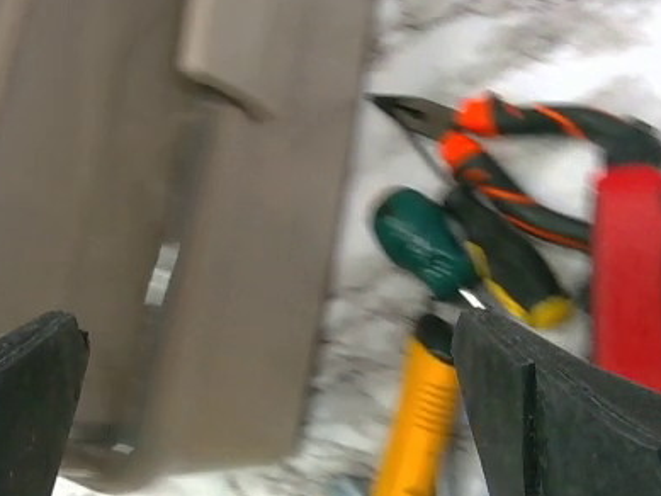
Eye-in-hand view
[request] please estimate depth for the spot at pixel 656,473
Answer in cm. No need to be exact.
[reply] Depth: 7 cm.
[request] How far back from the lens is the spot at pixel 507,145, in cm? No need to be exact.
[reply] 32 cm.
[request] Tell me how far into the scene the spot at pixel 503,264 sits, measured from the camera. Answer in cm. No need to be exact.
[reply] It's about 28 cm away.
[request] Tell me how far into the scene the spot at pixel 271,318 sits, measured from the camera. Answer in cm. No need to be exact.
[reply] Looks like 32 cm.
[request] Find the depth of the spot at pixel 621,415. Answer in cm. No need to be exact.
[reply] Approximately 9 cm.
